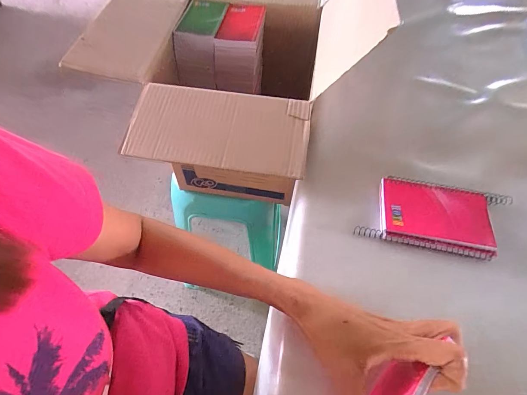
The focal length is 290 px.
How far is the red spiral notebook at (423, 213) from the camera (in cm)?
37.1
